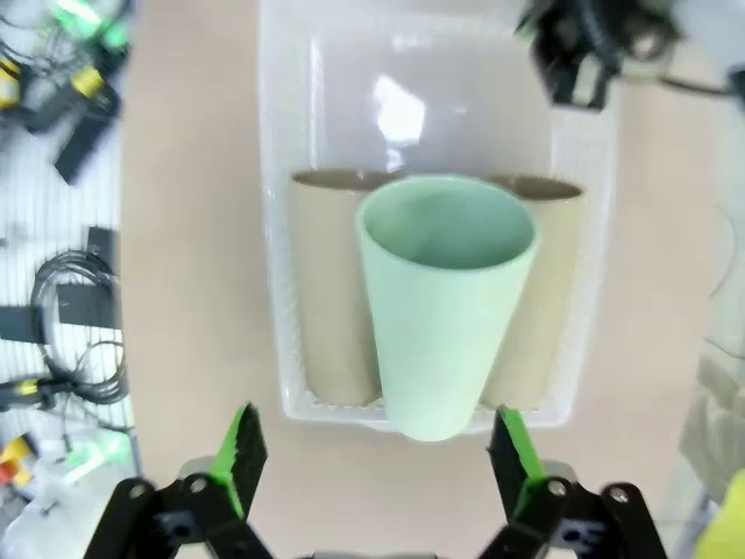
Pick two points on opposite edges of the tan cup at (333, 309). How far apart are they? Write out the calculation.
True span: about 16.8 cm
Endpoints: (327, 402), (344, 170)
Apparent span = sqrt((344 - 327)^2 + (402 - 170)^2) = 233 px
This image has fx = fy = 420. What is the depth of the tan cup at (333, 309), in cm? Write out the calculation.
Depth = focal length * true span / apparent span = 420 * 16.8 / 233 = 30.3 cm
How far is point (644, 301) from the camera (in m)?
0.341
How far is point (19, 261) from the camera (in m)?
0.525
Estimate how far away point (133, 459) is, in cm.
55.1
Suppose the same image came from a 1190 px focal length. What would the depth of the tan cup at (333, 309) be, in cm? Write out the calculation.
Depth = focal length * true span / apparent span = 1190 * 16.8 / 233 = 85.8 cm
